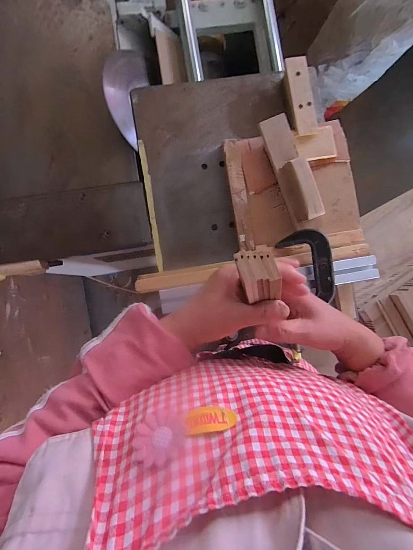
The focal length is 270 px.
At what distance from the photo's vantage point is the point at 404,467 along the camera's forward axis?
0.180 metres

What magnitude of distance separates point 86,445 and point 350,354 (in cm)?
26.6

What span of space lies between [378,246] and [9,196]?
872 mm

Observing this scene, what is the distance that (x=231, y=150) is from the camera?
1.551 ft

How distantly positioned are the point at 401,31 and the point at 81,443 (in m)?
1.275

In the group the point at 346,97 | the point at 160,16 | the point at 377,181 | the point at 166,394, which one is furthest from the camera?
the point at 377,181

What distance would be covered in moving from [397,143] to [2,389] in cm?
179.6

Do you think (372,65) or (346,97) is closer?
(372,65)

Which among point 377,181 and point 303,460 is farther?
point 377,181

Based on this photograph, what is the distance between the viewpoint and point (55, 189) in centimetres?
48.2

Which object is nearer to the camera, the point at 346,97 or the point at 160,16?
the point at 160,16

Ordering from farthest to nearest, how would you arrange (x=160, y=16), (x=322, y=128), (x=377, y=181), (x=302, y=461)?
(x=377, y=181), (x=160, y=16), (x=322, y=128), (x=302, y=461)

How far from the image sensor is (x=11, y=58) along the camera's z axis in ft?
1.571

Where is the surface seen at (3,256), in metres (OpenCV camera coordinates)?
(-0.366, -0.033, 0.477)

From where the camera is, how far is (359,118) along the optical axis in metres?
1.332

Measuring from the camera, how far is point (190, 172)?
495 millimetres

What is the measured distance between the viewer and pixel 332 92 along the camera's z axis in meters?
1.127

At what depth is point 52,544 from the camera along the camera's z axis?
0.499 feet

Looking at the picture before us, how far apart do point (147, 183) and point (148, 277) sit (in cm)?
17.8

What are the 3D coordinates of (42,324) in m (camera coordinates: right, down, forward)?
(-0.505, 0.152, 0.817)

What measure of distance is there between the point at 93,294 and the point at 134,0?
3.340ft

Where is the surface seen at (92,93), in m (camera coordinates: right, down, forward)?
(-0.205, -0.326, 0.476)

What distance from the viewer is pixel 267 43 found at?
1.847 feet
